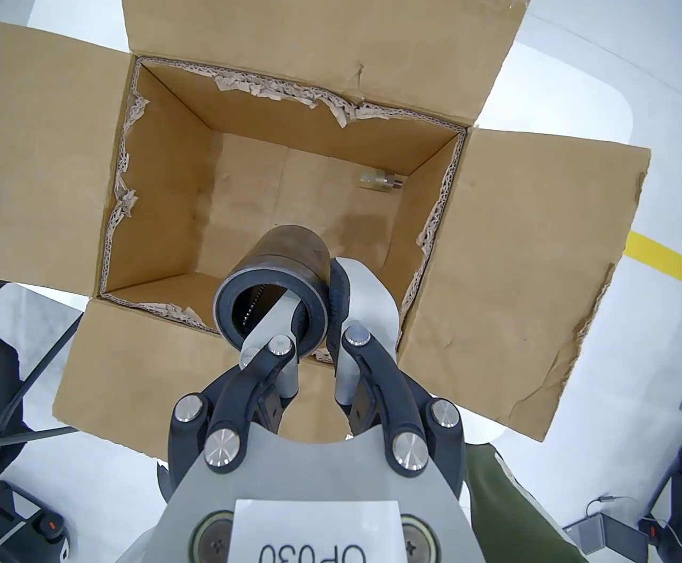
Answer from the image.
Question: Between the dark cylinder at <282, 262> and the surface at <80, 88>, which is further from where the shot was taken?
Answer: the surface at <80, 88>

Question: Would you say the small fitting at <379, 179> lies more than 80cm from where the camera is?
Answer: no

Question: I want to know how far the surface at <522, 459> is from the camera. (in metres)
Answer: 1.022m

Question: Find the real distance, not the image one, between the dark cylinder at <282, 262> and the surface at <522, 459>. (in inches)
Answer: 59.3in

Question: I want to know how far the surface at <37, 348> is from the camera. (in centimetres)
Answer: 117.1cm

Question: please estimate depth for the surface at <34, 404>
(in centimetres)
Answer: 124.6cm

